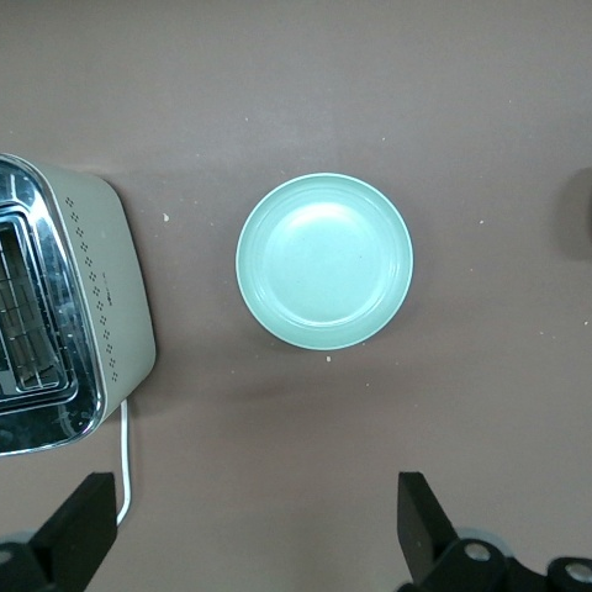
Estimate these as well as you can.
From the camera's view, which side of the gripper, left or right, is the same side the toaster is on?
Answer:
left
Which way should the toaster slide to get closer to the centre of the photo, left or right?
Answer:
right
